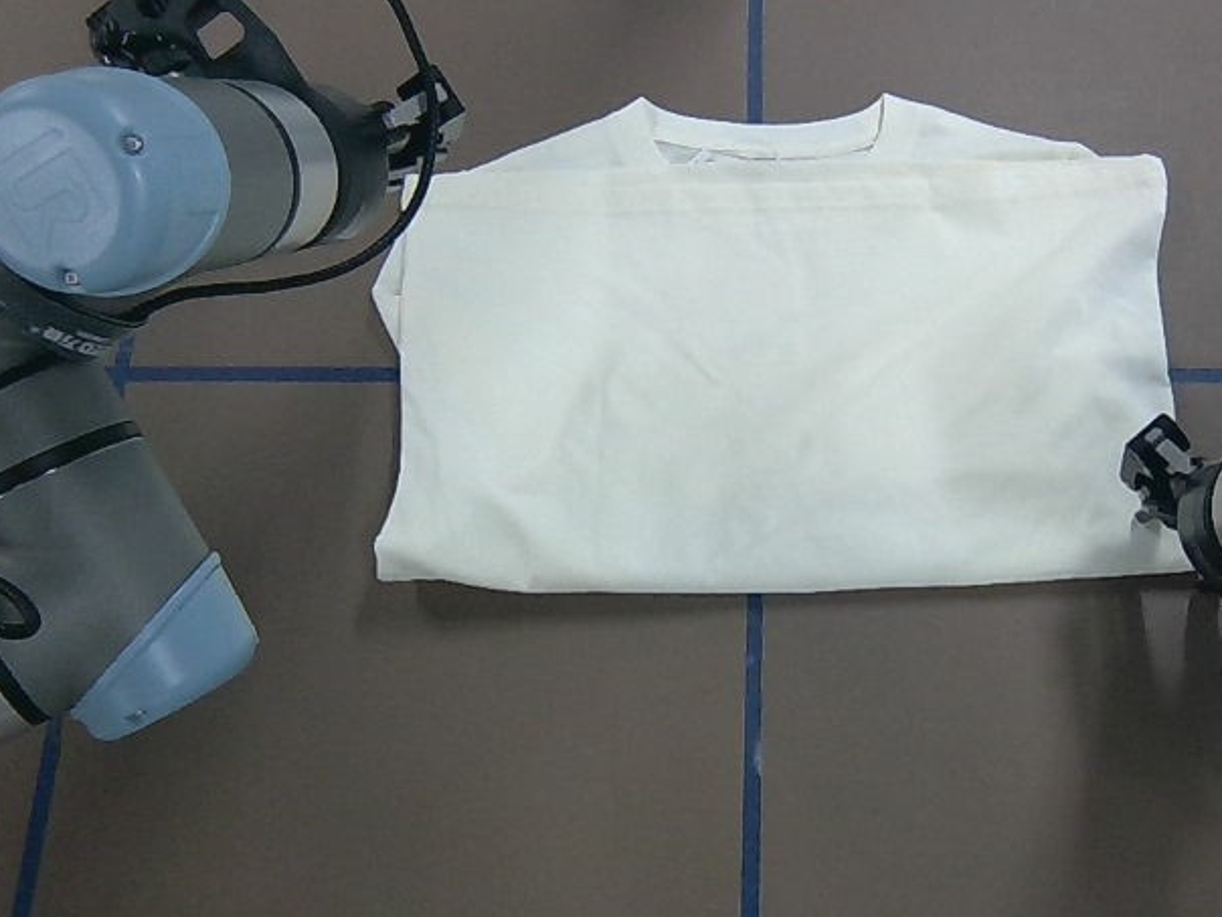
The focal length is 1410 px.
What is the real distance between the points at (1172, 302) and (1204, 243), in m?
0.049
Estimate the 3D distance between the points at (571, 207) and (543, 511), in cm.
23.0
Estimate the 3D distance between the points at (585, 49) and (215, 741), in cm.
52.5
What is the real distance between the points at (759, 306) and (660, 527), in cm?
16.6
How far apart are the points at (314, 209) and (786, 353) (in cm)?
34.8
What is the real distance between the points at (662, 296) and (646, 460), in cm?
12.1
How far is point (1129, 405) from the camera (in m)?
0.870
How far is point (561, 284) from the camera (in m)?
0.916
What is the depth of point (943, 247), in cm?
92.9
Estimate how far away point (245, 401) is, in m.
0.892
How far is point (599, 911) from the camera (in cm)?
78.4
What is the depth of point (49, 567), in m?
0.539
